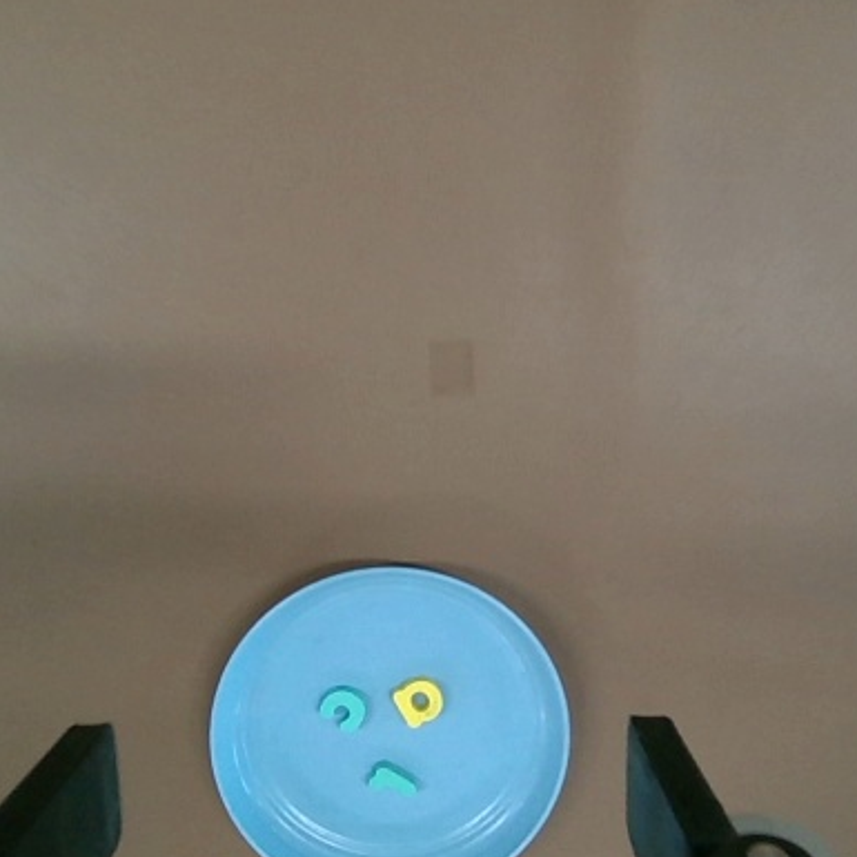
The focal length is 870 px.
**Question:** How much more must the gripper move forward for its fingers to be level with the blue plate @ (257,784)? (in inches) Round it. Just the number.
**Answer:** 12

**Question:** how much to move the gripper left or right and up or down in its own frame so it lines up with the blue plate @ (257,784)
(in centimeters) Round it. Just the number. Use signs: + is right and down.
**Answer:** [-9, 18]

